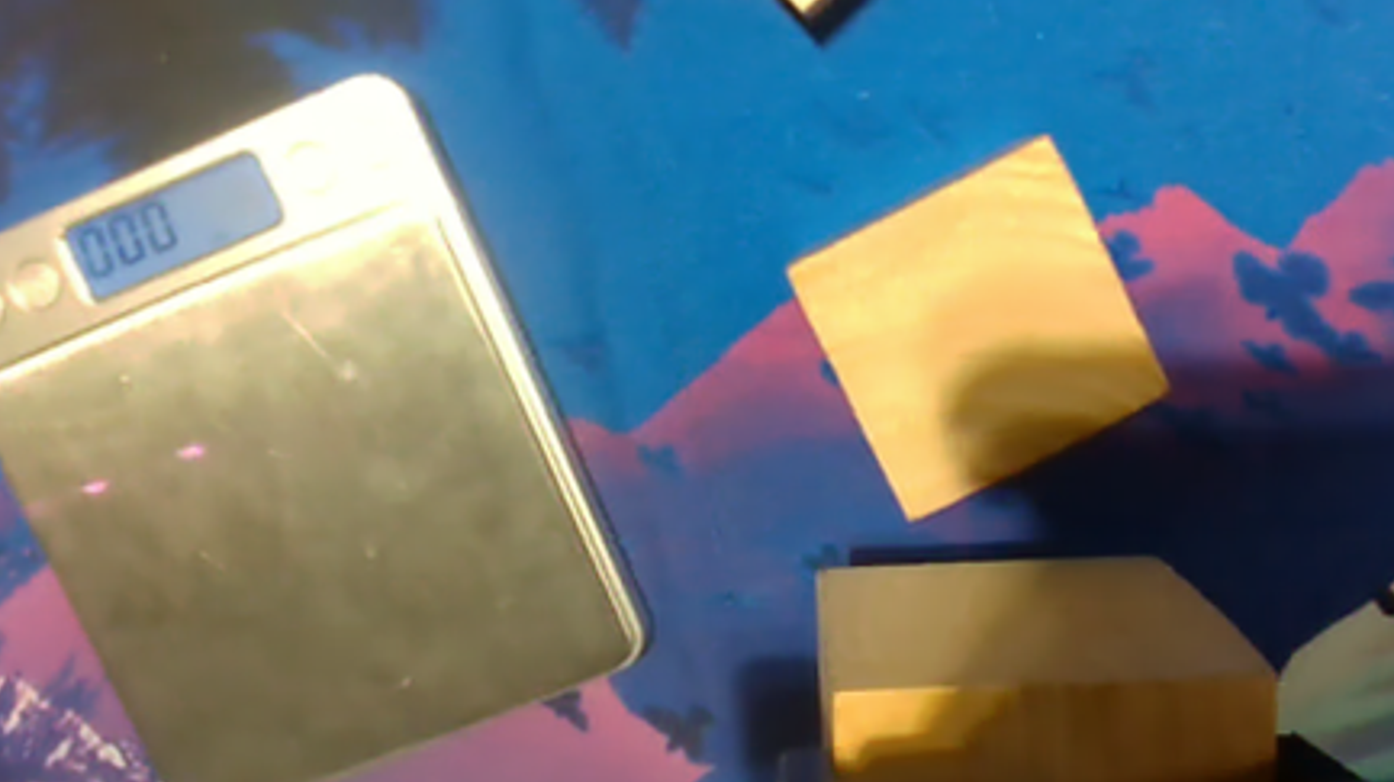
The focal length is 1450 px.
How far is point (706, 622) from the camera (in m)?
0.304
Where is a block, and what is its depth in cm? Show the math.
Location: (964, 307)
Endpoints: (848, 394), (1108, 265)
Span in the image = √((1108 − 848)² + (394 − 265)²) = 290 px
Actual span ≈ 4.7 cm
Depth = focal length × actual span / span in the image = 1450 × 4.7 / 290 = 23.5 cm
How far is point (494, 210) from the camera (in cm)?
28.9
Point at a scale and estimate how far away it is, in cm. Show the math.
Location: (255, 397)
Endpoints: (155, 168), (411, 744)
Span in the image = √((411 − 155)² + (744 − 168)²) = 630 px
Actual span ≈ 12.4 cm
Depth = focal length × actual span / span in the image = 1450 × 12.4 / 630 = 28.5 cm
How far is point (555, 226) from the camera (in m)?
0.289
